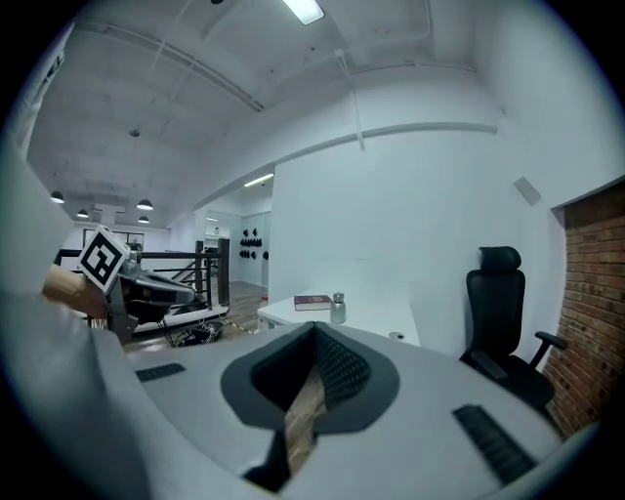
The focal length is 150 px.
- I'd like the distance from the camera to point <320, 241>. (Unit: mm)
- I'd say 1285 mm.
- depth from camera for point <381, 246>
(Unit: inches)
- Roughly 40.8 in from the viewpoint.
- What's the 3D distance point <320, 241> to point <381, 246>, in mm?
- Roughly 508 mm.
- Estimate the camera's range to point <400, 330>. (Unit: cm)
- Its depth is about 55.4 cm.
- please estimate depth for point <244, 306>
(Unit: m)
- It's about 2.821 m away.
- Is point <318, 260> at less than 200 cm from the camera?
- yes
